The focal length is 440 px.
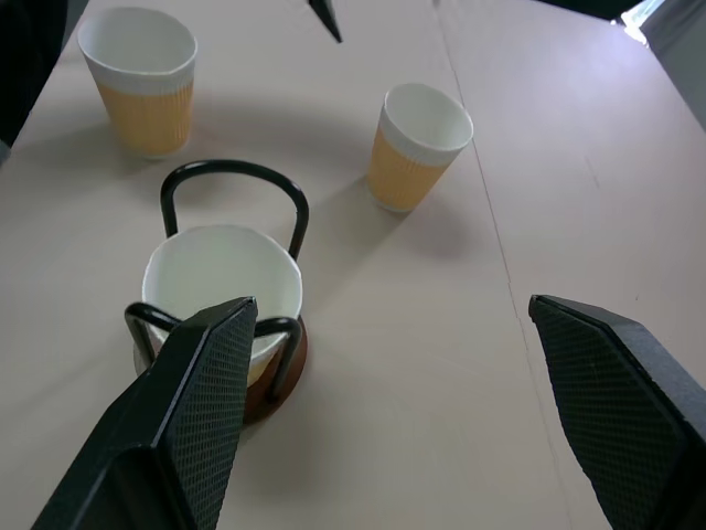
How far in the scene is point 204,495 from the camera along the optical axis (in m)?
0.069

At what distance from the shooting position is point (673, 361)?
6.9 cm

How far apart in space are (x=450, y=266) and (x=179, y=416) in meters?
0.326

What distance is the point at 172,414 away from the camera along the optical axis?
60mm

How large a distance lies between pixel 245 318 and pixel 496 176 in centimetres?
40.3

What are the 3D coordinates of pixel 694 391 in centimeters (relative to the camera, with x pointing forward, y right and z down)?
(6.3, 5.1, 1.8)

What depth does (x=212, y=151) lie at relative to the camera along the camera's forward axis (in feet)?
1.169

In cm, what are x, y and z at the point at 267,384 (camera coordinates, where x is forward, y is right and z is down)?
(24.1, -4.5, 6.6)

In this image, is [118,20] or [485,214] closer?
[118,20]

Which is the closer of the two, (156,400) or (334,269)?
(156,400)

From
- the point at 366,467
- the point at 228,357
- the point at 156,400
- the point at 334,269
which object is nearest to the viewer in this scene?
the point at 156,400

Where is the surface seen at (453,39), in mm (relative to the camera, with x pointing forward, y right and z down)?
(568, 140, -300)

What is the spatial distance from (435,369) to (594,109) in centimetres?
47.6

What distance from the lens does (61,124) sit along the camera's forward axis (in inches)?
13.22

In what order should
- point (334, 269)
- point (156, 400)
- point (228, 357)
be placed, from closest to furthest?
point (156, 400), point (228, 357), point (334, 269)

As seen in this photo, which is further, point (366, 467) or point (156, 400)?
point (366, 467)

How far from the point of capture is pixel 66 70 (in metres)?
0.366

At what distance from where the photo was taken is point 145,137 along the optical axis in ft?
1.058

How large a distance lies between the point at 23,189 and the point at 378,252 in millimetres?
263

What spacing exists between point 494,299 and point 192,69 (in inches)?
11.47

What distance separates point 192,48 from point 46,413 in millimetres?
250

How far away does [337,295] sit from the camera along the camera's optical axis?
32.2 centimetres

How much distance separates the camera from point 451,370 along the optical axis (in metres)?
0.317
